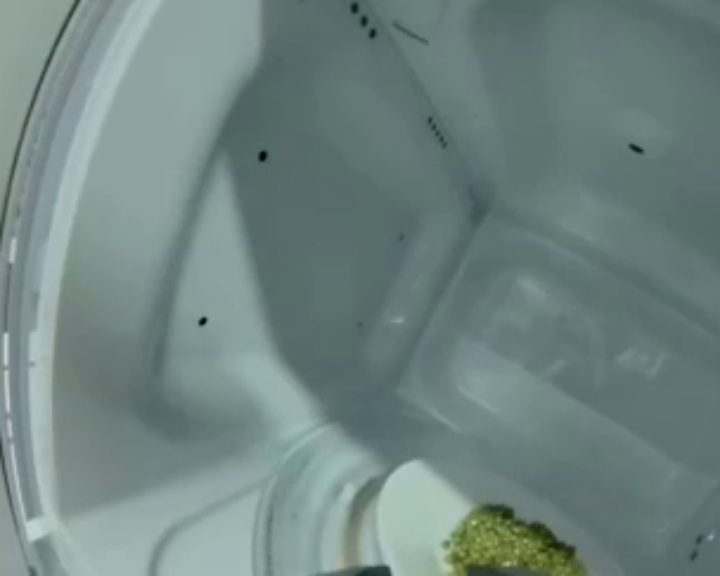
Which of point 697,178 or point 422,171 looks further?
point 422,171

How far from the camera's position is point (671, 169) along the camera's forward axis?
4.41 inches

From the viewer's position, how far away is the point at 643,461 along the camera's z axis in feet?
0.64

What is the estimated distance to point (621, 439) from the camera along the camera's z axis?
205mm

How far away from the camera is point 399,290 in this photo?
0.24m

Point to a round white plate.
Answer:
[410, 529]

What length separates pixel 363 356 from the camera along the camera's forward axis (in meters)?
0.24

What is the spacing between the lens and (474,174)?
206mm

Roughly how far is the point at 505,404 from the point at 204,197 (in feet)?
0.80

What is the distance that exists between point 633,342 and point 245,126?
0.850 feet

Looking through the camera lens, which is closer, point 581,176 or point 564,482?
point 581,176

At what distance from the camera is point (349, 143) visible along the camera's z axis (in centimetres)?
13.5

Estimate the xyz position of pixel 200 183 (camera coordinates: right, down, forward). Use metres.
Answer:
(-0.044, -0.029, 0.100)

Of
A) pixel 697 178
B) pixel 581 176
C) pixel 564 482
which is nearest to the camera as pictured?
pixel 697 178

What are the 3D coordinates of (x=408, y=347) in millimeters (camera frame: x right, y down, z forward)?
(37, 45, 272)

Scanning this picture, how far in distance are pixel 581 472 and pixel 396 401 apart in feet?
0.53

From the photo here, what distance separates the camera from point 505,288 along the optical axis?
0.838ft

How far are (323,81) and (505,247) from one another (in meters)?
0.19
